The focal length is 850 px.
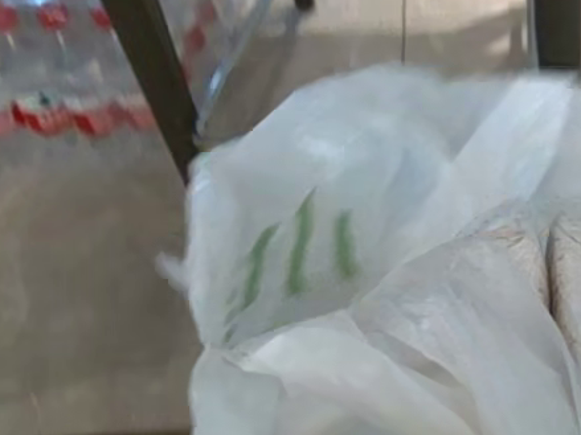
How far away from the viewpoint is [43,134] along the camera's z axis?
3.572ft

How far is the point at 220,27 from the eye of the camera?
3.969ft

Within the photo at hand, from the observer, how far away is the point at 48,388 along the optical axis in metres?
0.92

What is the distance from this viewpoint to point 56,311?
989mm

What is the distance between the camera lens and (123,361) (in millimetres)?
918

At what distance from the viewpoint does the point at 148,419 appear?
0.86m

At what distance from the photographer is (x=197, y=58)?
1123 mm

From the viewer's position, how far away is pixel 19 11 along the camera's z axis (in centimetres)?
101.8

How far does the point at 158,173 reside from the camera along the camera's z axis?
110.2cm
